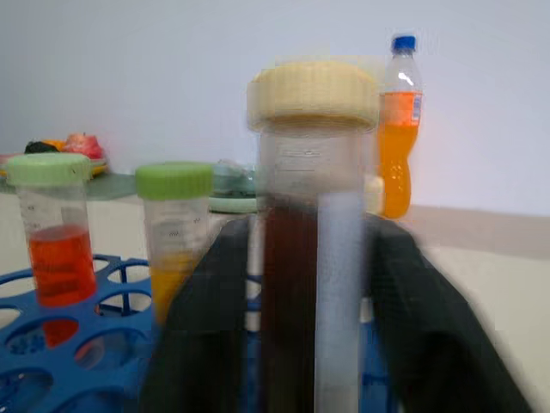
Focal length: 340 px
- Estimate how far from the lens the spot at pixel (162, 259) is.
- 15 centimeters.
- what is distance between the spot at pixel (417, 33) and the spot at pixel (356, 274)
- 53 centimeters.
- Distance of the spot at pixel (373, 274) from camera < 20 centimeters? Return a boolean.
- True
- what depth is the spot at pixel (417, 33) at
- 49 centimeters.
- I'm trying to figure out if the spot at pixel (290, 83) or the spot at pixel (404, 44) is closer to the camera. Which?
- The spot at pixel (290, 83).
